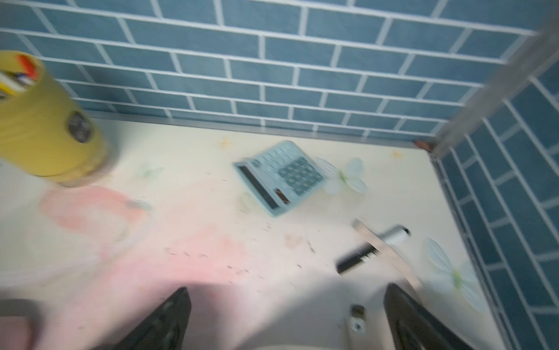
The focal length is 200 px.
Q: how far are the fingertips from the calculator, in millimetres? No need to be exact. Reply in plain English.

From the end effector fingertips to the calculator it is 280mm.

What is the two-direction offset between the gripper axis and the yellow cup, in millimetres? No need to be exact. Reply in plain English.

The lateral and vertical move bringing the gripper in line with the yellow cup is 320mm left and 11mm up.

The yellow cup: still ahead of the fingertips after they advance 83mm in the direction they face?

Yes

